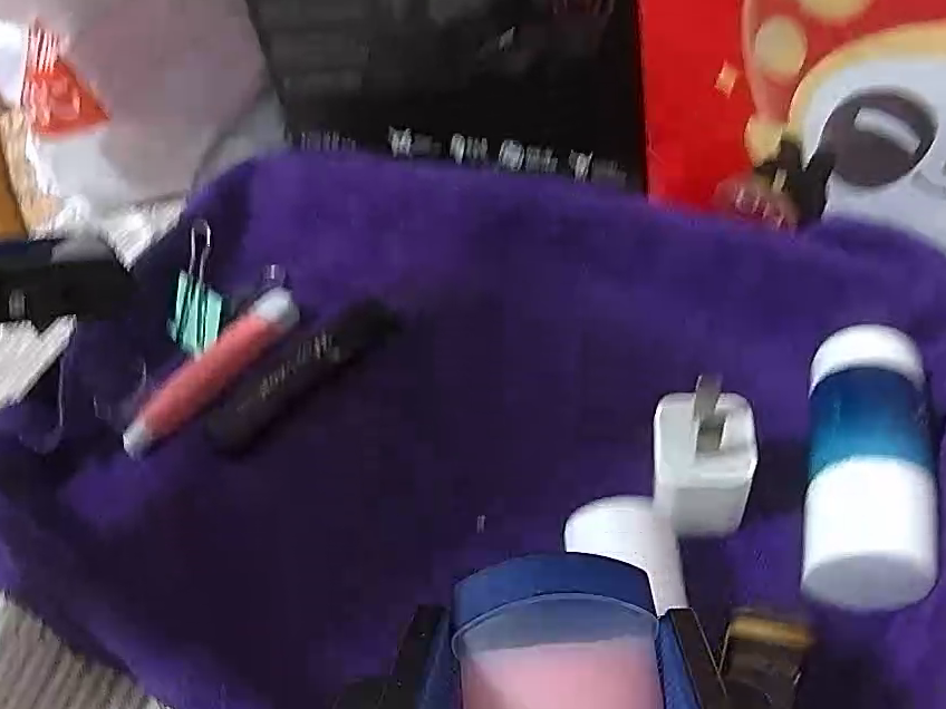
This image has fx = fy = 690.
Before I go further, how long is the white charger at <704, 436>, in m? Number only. 0.043
